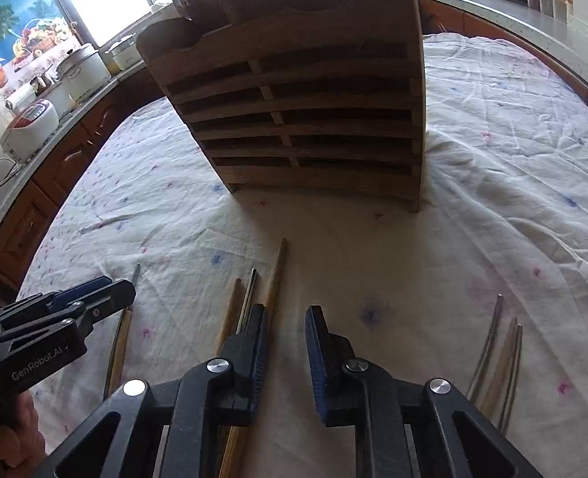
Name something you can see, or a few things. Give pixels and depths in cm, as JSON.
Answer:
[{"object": "slatted wooden utensil holder", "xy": [300, 112], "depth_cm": 12.0}]

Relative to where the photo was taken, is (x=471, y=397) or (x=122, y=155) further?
(x=122, y=155)

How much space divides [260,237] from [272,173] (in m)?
0.040

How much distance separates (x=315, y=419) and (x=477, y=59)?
0.393 m

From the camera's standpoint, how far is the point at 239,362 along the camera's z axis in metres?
0.084

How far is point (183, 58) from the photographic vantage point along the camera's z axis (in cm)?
10.8

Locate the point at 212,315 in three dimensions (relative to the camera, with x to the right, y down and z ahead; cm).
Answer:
(-4.3, 4.1, 13.9)

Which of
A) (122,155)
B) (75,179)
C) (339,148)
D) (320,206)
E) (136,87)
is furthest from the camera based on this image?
(136,87)

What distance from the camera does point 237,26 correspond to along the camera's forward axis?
88 mm

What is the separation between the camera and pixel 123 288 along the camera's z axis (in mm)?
147

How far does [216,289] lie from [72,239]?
235mm

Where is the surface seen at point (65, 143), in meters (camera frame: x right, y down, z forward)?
(-0.890, -0.378, 0.756)

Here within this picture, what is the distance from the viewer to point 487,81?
19.9 centimetres

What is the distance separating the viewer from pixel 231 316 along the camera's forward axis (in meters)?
0.135

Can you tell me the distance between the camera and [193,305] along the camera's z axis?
0.481 feet

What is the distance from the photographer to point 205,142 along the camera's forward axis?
163 mm

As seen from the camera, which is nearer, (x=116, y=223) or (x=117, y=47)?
(x=116, y=223)

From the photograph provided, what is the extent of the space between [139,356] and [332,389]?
121 mm
